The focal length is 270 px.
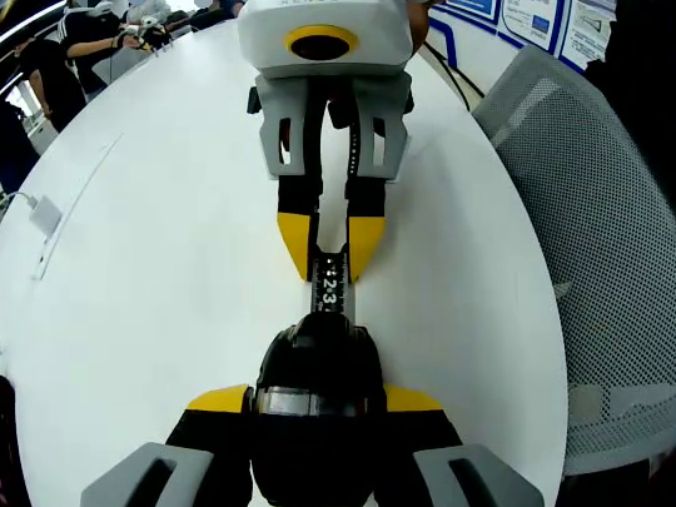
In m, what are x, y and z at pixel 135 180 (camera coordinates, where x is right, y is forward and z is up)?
(-0.254, 0.255, 0.097)

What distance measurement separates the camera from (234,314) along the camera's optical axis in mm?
174

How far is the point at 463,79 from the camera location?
7.281ft

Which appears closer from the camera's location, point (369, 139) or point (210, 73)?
point (369, 139)

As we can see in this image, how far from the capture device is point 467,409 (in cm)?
14.3

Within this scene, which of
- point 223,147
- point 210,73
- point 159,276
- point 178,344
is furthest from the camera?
point 210,73

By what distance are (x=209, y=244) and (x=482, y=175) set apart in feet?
0.911

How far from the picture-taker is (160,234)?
20.9 centimetres

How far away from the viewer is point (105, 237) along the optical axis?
21.2cm

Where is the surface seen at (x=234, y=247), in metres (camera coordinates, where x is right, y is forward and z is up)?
(-0.083, 0.201, 0.006)

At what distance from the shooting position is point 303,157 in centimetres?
14.5

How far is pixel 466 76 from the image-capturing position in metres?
2.201

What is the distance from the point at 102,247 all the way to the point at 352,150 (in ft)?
0.910

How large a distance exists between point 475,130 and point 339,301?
292 mm

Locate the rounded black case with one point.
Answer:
[318,369]

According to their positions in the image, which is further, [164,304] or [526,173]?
[526,173]

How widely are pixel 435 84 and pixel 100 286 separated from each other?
1.765 feet

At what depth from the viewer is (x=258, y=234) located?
0.207 metres
